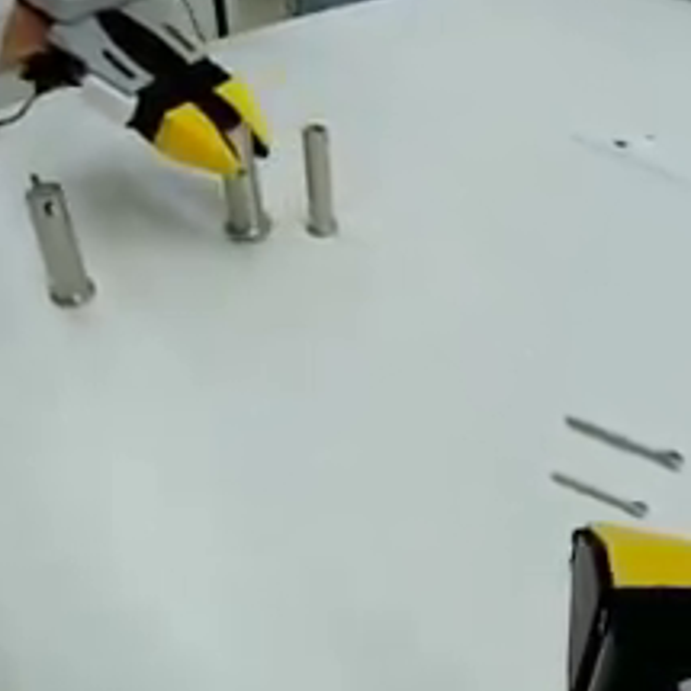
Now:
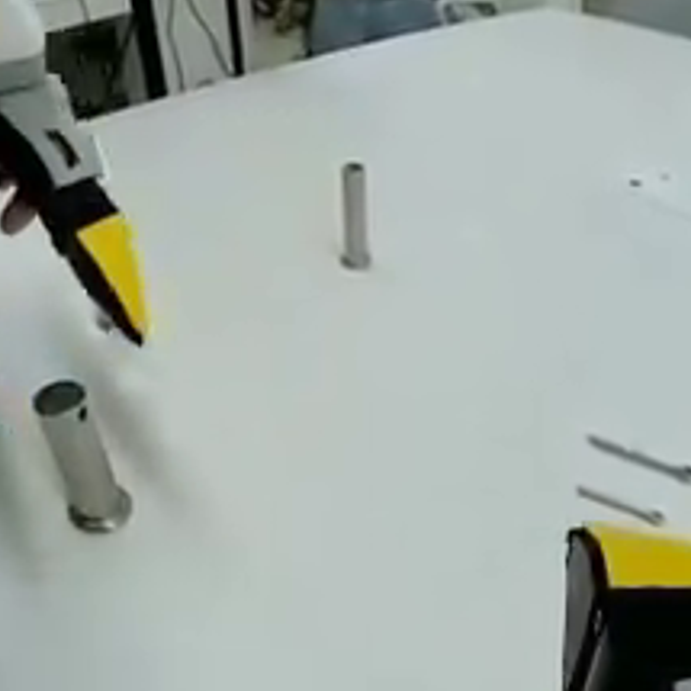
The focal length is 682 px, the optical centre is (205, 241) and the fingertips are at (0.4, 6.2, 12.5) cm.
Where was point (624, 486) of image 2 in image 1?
[605, 473]
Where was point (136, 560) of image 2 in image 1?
[124, 537]
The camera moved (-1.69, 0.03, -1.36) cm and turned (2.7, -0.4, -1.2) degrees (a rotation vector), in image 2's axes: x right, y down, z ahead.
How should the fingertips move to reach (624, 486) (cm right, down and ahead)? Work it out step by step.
Match in image 1: (605, 473)
Lens distortion: too large to triangulate
Estimated depth ~ 22.5 cm
Right of the camera ~ 17.0 cm
Down from the camera ~ 9.9 cm
Offset = (right, down, depth) - fingertips = (17.0, 9.9, 22.5) - (0.4, 6.2, 12.5) = (16.6, 3.7, 10.0) cm
Between the fingers? no
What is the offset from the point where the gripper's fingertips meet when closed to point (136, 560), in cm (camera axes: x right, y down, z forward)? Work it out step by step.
Match in image 1: (124, 537)
Lens distortion: too large to triangulate
Estimated depth ~ 23.8 cm
Right of the camera ~ -2.6 cm
Down from the camera ~ 12.1 cm
Offset = (right, down, depth) - fingertips = (-2.6, 12.1, 23.8) - (0.4, 6.2, 12.5) = (-3.0, 5.9, 11.3) cm
Between the fingers? no
